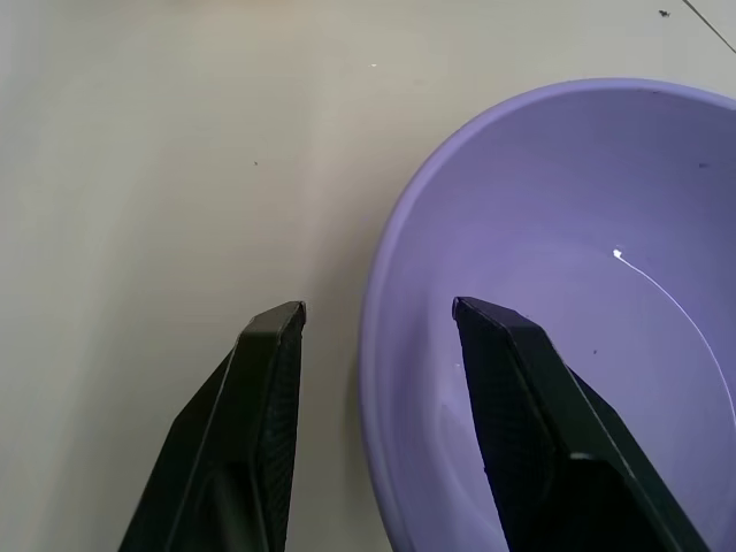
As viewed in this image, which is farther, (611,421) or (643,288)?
(643,288)

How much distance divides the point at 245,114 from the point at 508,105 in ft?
0.308

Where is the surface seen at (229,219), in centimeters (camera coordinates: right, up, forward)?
(-4.0, 1.7, 13.8)

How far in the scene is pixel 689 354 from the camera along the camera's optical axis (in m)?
0.130

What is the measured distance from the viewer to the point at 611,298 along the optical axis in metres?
0.131

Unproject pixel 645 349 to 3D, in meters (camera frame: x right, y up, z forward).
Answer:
(0.082, -0.021, 0.129)

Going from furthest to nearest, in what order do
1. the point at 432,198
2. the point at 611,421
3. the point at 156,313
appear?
1. the point at 156,313
2. the point at 432,198
3. the point at 611,421

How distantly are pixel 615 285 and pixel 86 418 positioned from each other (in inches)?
5.82

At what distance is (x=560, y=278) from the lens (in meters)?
0.129

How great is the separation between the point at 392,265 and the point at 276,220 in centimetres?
6.8

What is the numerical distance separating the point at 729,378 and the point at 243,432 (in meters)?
0.136

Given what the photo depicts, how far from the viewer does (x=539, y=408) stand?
0.205 feet

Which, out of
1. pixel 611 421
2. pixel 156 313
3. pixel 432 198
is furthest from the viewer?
pixel 156 313

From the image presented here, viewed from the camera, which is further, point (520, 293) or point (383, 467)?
point (520, 293)

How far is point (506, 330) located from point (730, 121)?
8.5cm

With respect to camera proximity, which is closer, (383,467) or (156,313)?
(383,467)

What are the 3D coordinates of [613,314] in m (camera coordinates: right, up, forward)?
(0.072, -0.011, 0.130)

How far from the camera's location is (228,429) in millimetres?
63

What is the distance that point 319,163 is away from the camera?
14.8 centimetres

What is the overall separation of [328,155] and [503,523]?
11.6 cm

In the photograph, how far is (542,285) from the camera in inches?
5.05

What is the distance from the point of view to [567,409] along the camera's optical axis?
6.2cm

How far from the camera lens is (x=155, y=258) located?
0.131 m
